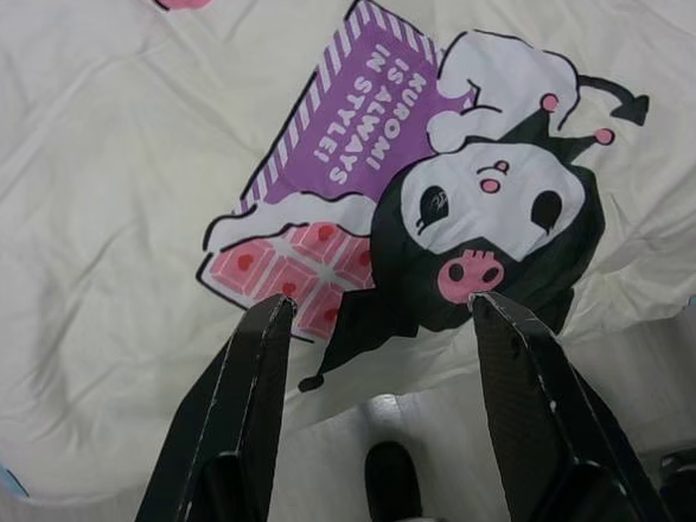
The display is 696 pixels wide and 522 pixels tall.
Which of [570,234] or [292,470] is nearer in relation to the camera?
[570,234]

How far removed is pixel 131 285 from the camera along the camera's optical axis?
24.0cm

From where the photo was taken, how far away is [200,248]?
24.5cm

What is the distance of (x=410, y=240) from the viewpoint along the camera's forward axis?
262mm

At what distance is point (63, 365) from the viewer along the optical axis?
24.5cm

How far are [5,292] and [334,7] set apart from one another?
0.744 feet

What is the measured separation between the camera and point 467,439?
67.5cm

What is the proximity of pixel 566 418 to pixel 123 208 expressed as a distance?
23.3 centimetres

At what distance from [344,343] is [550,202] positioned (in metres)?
0.143

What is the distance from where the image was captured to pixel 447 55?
271 millimetres

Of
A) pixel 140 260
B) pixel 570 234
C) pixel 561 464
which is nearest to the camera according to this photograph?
pixel 561 464

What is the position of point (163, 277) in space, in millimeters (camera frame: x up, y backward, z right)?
(-8, -241, -92)

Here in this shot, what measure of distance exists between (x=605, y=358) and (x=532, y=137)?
54.1 centimetres

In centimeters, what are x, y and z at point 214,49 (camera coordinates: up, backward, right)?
(11.6, -26.4, -7.3)

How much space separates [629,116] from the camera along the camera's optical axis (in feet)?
0.897

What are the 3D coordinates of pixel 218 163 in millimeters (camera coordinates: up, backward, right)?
(51, -250, -67)

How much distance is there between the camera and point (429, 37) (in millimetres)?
270

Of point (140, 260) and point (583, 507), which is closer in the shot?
point (583, 507)

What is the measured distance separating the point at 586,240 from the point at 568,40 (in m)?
0.116

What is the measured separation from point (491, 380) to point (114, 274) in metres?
0.201

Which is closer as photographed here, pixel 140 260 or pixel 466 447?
pixel 140 260

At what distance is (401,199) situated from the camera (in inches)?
10.23

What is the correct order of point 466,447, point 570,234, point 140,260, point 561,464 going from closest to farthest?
point 561,464
point 140,260
point 570,234
point 466,447
